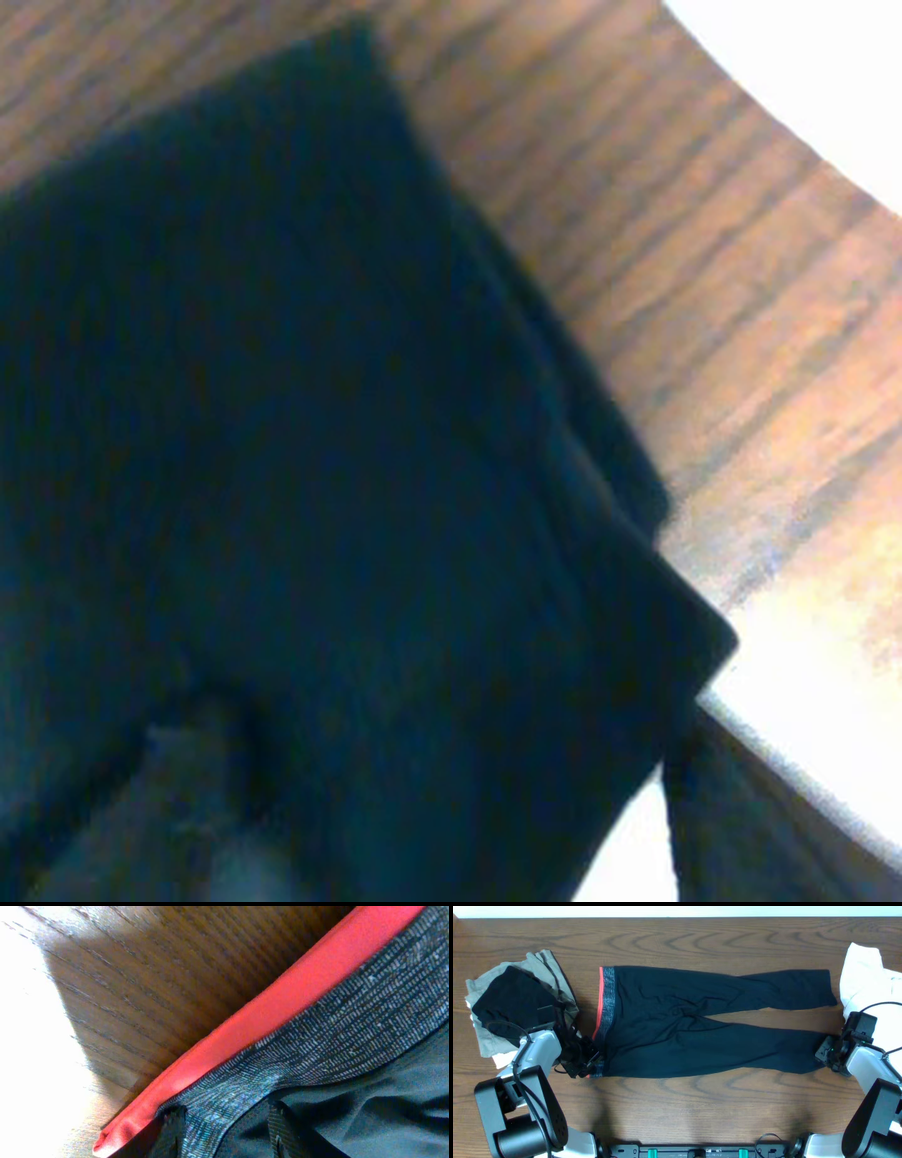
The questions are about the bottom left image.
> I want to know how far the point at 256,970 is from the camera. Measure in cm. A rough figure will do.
7 cm
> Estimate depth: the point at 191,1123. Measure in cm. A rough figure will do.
10 cm
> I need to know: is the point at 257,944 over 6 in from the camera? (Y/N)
N
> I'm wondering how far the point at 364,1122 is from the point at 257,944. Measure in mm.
127 mm
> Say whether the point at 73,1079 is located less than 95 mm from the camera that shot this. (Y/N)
Y
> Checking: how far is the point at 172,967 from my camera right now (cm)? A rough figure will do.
6 cm
